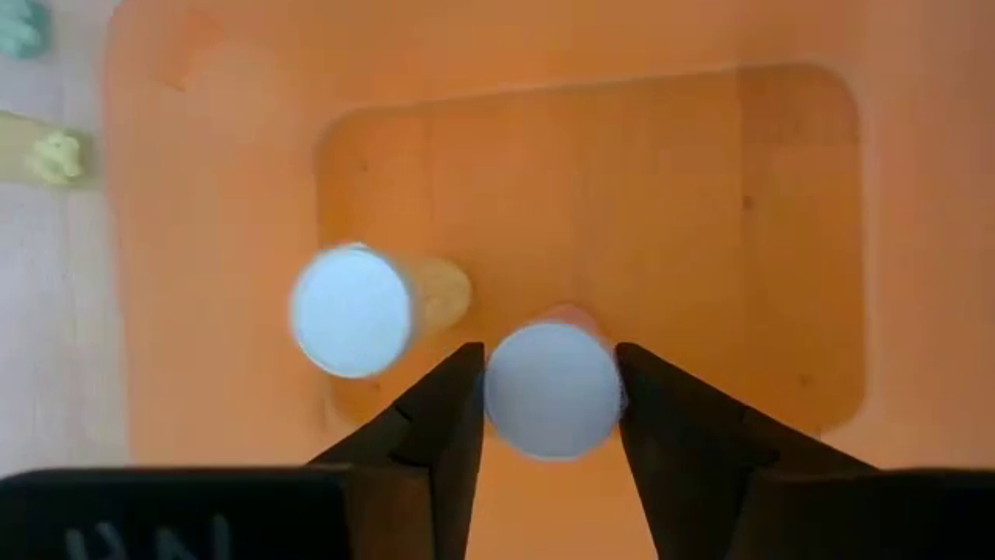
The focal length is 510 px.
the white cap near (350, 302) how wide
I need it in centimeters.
2.6 centimeters.
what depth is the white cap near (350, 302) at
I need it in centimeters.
9.9 centimeters.
